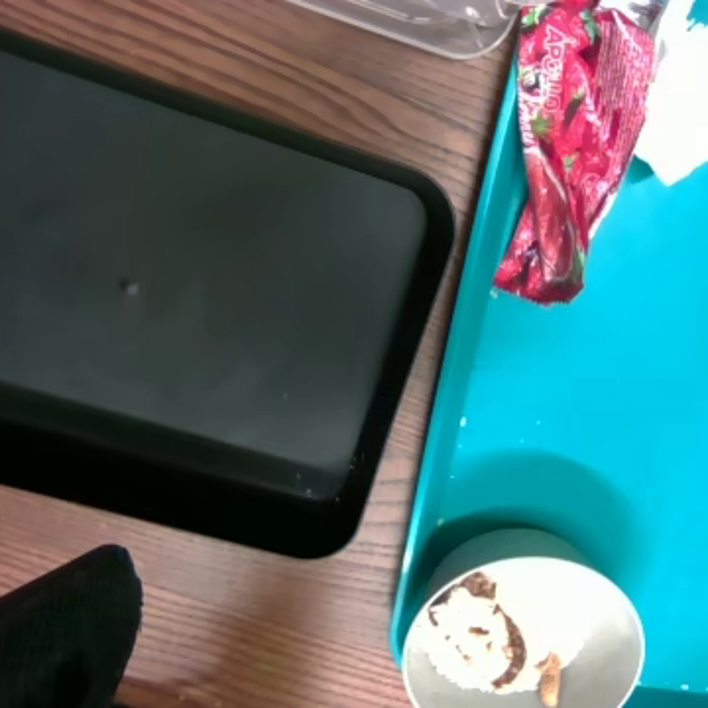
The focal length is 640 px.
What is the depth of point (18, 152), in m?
0.28
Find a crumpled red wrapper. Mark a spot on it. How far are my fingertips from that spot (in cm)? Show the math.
Where the fingertips would meet: pixel (439, 582), depth ≈ 9.5 cm
Crumpled red wrapper: pixel (559, 160), depth ≈ 27.0 cm
Ahead = object depth - fingertip depth = 27.0 - 9.5 = 17.5 cm
Right of the fingertips ≈ 4.9 cm
Down from the fingertips ≈ -11.6 cm
Total distance = √(ahead² + right² + down²) = √(17.5² + 4.9² + (-11.6)²) = 21.6 cm
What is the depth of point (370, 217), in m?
0.30
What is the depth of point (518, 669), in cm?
34.6
